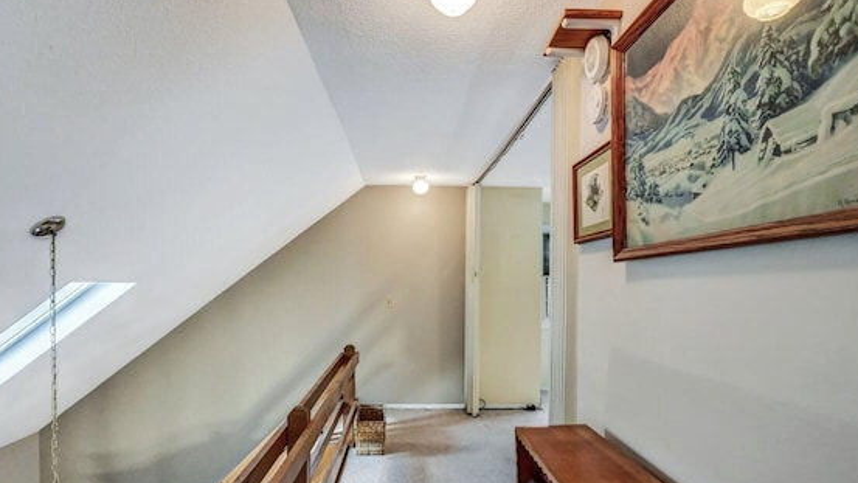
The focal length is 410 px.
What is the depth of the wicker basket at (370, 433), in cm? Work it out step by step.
Edges: (370, 404), (369, 455)
True size ≈ 37.2 cm
Size in pixels = sqrt((370 - 369)^2 + (455 - 404)^2) = 51 px
Depth = focal length * true size / size in pixels = 410 * 37.2 / 51 = 299.1 cm
